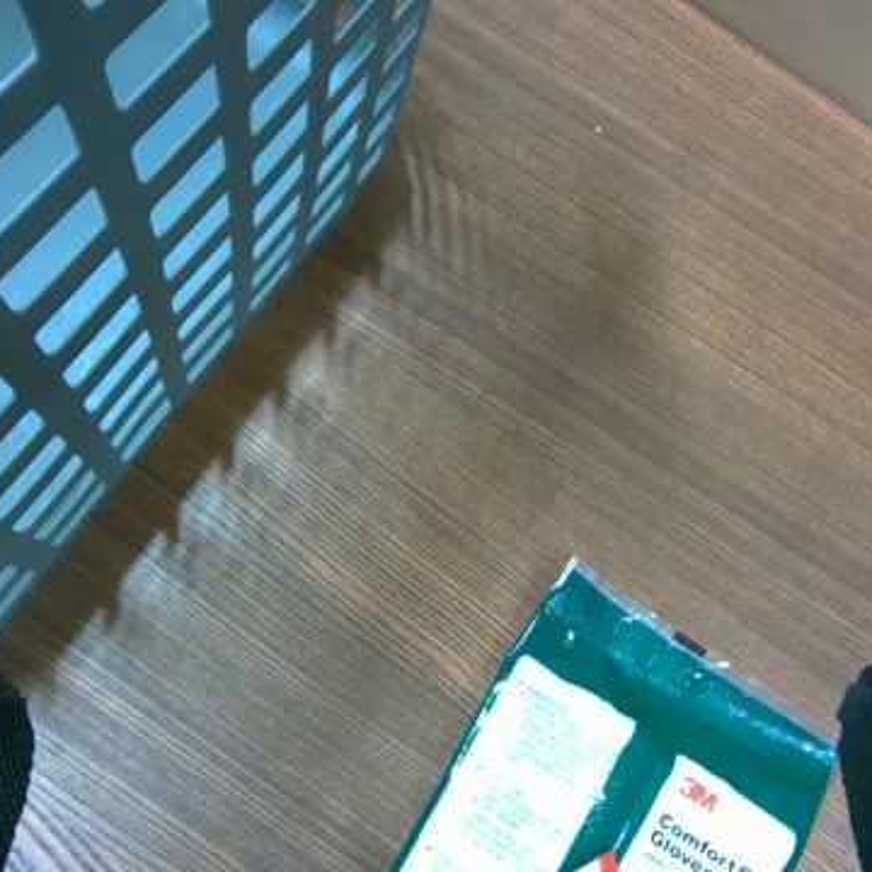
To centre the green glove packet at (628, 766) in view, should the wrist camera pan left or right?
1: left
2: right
2
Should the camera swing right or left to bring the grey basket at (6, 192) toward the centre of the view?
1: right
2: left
2
